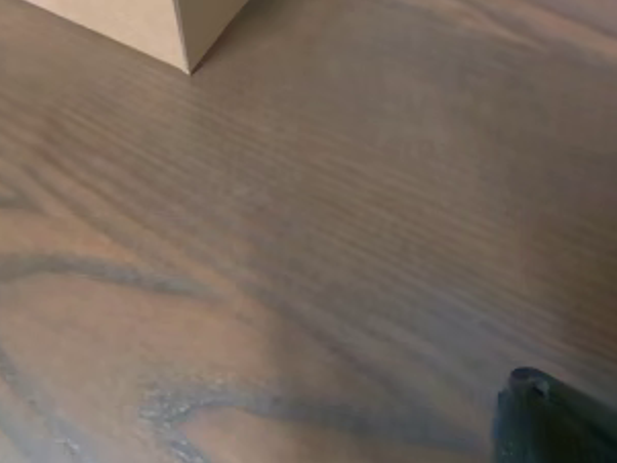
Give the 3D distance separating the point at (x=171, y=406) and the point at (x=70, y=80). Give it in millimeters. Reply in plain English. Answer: The 3D distance between the point at (x=171, y=406) and the point at (x=70, y=80) comes to 166 millimeters.
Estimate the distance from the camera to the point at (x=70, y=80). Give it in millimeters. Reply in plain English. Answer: In camera coordinates, the point at (x=70, y=80) has a depth of 311 millimeters.
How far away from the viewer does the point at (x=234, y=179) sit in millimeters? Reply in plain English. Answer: The scene depth at the point at (x=234, y=179) is 291 millimeters.
